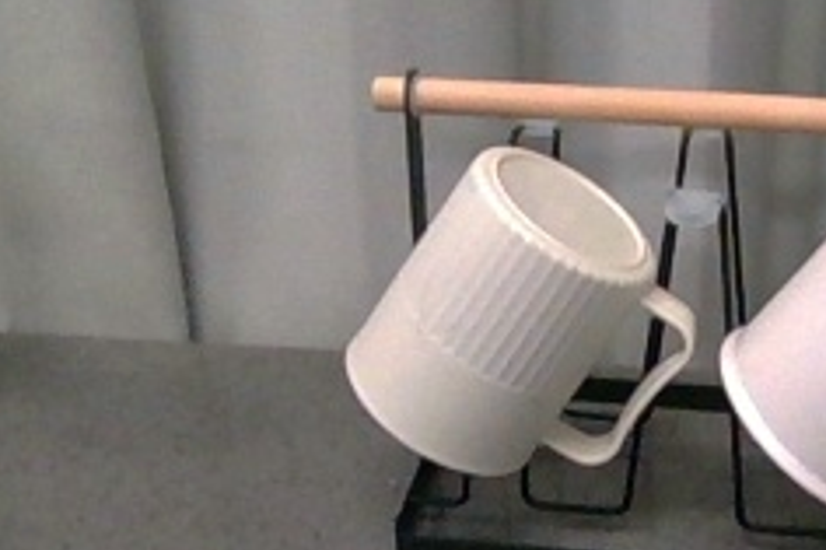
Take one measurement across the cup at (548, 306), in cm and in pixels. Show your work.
True size ≈ 11.5 cm
Endpoints: (437, 464), (619, 206)
Size in pixels = √((619 − 437)² + (464 − 206)²) = 316 px
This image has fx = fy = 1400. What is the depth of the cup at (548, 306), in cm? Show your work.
Distance from the camera = focal length × true size ÷ size in pixels = 1400 × 11.5 ÷ 316 = 50.9 cm
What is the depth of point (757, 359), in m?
0.491
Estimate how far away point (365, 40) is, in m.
0.617
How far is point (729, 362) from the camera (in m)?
0.502
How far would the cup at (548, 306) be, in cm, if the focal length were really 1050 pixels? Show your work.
Distance from the camera = focal length × true size ÷ size in pixels = 1050 × 11.5 ÷ 316 = 38.2 cm
